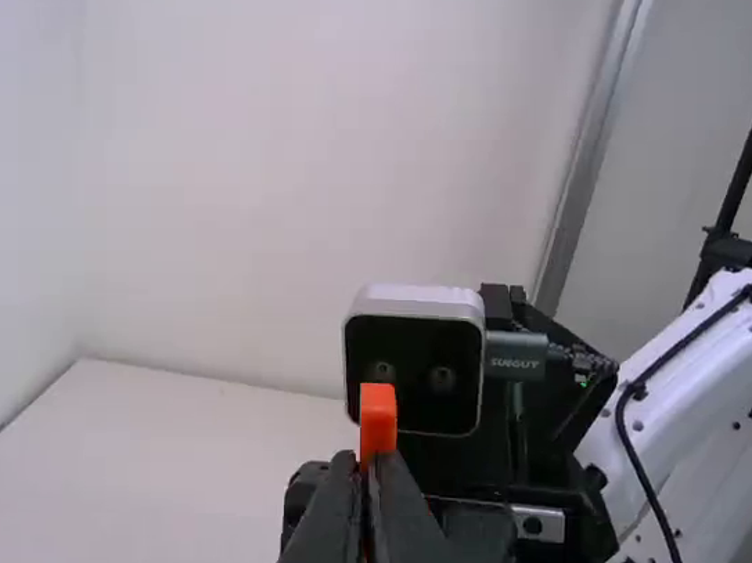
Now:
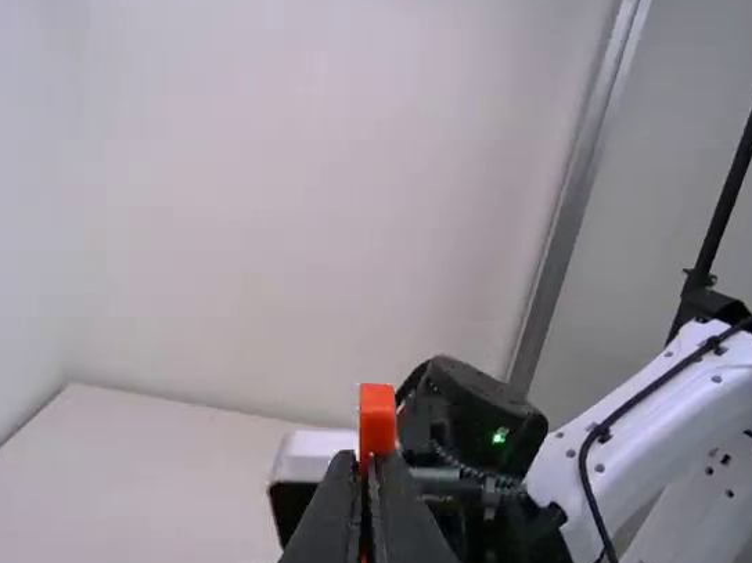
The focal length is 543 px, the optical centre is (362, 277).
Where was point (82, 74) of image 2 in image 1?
[80, 42]
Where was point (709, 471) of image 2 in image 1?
[736, 425]
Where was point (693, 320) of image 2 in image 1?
[722, 269]
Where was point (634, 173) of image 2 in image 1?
[650, 135]
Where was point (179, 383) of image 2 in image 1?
[188, 358]
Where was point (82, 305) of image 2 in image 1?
[88, 280]
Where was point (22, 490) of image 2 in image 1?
[34, 463]
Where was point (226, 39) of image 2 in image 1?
[227, 2]
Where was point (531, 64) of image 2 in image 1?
[542, 22]
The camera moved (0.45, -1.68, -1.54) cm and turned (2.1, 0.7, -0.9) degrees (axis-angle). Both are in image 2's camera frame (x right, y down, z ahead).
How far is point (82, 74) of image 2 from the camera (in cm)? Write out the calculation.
Same point in image 1: (80, 42)
Lens distortion: small
Corrected for the turn = (80, 42) rotated by (-2.1, -0.7, 0.9) degrees = (79, 59)
Parallax in y = 59 - 74 = -15 px
Pixels from centre = 59 - 277 = -218 px
Depth = (focal length * move down - pixels from centre * move ahead) / parallax = (543 * (-1.68) - (-218) * (-1.54)) / (-15) = (-912.24 - 335.72) / (-15) = -1247.96 / (-15) = 83.2 cm
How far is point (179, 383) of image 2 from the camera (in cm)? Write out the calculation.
Same point in image 1: (188, 358)
Lens distortion: small
Corrected for the turn = (188, 358) rotated by (-2.1, -0.7, 0.9) degrees = (178, 376)
Parallax in y = 376 - 383 = -7 px, too small to triangulate
Estimated depth: about 98.6 cm
